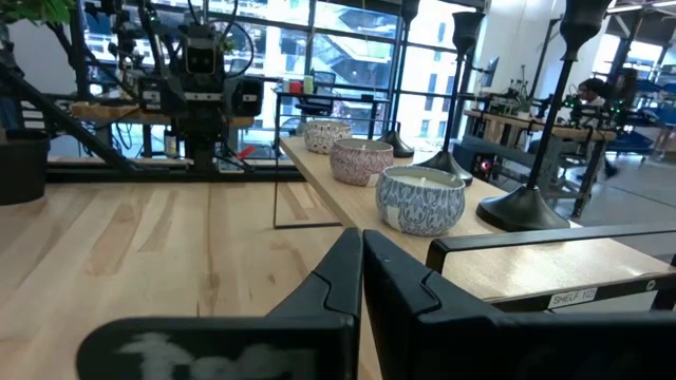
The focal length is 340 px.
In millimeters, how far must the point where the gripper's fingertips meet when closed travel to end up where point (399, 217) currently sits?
124

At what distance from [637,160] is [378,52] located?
14.219 feet

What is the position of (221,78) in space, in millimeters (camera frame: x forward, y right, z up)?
(555, -185, 180)

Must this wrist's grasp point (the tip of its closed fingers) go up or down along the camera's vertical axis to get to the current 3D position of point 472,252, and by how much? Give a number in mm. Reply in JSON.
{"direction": "down", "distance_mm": 22}

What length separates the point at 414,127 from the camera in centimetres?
494.8

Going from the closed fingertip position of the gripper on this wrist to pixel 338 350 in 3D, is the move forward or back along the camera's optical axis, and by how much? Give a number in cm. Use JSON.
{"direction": "back", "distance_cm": 7.5}

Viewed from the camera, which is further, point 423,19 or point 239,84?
point 423,19

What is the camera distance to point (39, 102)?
59.6 cm

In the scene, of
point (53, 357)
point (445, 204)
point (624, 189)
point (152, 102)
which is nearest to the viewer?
point (445, 204)

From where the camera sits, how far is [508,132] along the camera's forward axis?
3.48 meters

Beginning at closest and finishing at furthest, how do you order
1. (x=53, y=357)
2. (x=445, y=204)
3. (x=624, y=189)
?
1. (x=445, y=204)
2. (x=53, y=357)
3. (x=624, y=189)

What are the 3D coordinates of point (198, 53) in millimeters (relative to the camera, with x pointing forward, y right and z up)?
(538, -216, 214)

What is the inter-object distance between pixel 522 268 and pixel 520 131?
371.2 cm

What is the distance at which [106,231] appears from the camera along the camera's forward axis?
0.48m

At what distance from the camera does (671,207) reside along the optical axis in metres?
3.58

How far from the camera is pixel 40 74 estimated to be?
236.2 cm

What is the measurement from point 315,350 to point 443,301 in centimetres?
3.7

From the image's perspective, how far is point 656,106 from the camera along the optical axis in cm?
441.5

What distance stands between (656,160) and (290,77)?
556.7cm

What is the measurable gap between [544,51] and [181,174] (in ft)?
15.13

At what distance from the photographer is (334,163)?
33.3 cm

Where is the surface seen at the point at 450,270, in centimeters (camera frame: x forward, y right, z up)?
(19.6, 6.6, -4.6)

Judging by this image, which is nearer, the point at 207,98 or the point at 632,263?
the point at 632,263

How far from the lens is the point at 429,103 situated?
4.89 metres

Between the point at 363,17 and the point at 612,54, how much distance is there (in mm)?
3052

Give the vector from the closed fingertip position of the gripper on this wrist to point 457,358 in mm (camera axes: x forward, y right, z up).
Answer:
(-64, 6, -4)

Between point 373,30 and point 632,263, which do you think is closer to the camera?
point 632,263
